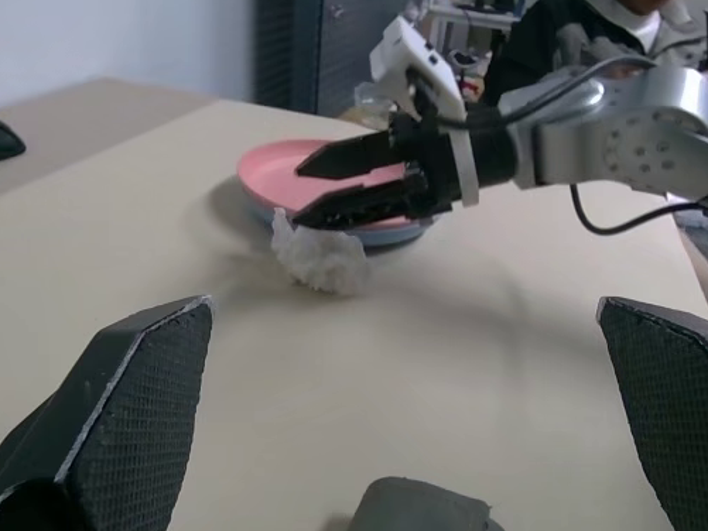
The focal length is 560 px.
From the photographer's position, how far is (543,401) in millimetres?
320

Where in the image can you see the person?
[595,13]

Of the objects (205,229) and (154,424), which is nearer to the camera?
(154,424)

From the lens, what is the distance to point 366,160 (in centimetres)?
37.6

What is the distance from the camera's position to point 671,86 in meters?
0.311

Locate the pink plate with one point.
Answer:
(281, 165)

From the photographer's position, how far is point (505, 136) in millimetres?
341

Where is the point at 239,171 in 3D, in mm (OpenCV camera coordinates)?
(-99, -81, 483)

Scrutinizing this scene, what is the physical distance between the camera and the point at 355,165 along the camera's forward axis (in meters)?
0.380

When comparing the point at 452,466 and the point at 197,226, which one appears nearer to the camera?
the point at 452,466

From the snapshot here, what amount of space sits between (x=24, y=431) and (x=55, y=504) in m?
0.011

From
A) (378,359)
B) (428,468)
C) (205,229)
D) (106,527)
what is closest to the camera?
(106,527)

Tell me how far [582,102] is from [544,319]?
0.150 meters

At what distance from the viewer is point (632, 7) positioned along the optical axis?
119.1 cm

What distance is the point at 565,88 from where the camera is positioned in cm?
33.8

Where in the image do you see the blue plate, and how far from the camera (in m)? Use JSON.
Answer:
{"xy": [397, 235], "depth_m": 0.453}

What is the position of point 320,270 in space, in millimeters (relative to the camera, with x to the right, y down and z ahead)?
(-24, 4, 396)

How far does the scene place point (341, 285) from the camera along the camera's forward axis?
15.76 inches

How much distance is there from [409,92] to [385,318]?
147 mm

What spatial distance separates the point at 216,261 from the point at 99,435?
1.198 feet
